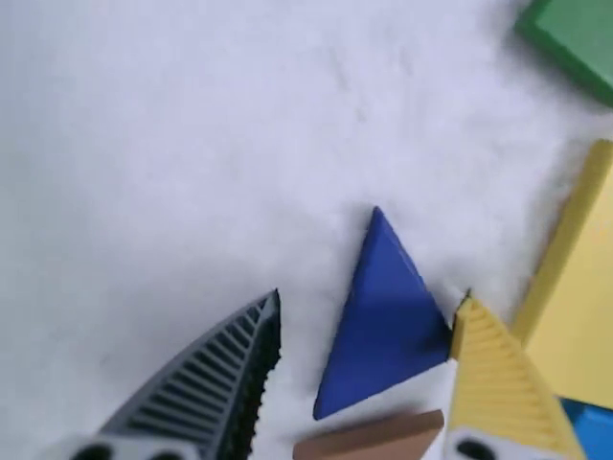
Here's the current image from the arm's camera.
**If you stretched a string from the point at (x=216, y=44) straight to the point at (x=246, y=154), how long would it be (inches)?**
approximately 1.1 inches

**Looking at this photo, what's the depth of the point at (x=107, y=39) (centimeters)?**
approximately 10.6 centimeters

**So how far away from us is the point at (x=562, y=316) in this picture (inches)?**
approximately 4.4 inches

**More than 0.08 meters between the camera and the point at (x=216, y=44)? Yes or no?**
yes

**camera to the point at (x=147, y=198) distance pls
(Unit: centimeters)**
approximately 11.8 centimeters

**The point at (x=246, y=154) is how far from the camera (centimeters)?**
approximately 11.3 centimeters

